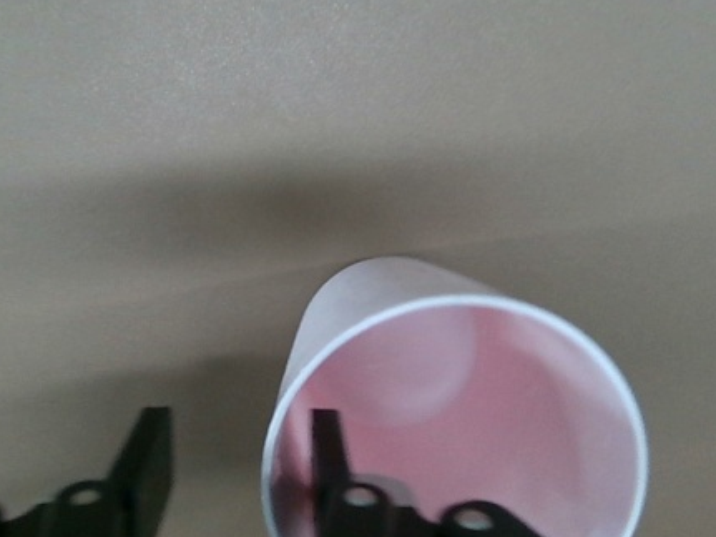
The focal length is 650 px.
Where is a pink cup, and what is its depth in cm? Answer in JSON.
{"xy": [467, 394], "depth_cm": 20.0}
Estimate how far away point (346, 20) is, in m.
0.195
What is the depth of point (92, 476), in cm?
21.2
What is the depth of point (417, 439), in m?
0.199
